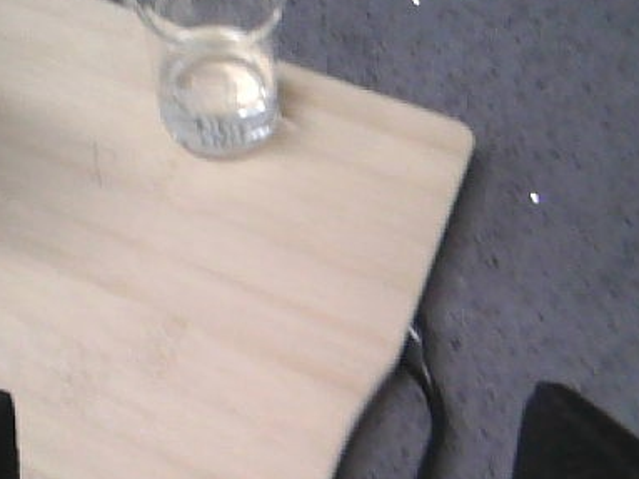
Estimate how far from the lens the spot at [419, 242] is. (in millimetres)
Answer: Approximately 286 millimetres
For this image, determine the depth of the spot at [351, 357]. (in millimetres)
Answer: Approximately 261 millimetres
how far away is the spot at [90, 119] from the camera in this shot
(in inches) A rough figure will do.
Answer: Approximately 12 inches
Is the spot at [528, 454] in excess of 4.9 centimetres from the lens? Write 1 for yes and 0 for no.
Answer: 1
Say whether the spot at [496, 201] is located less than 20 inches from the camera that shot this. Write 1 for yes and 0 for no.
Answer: 1
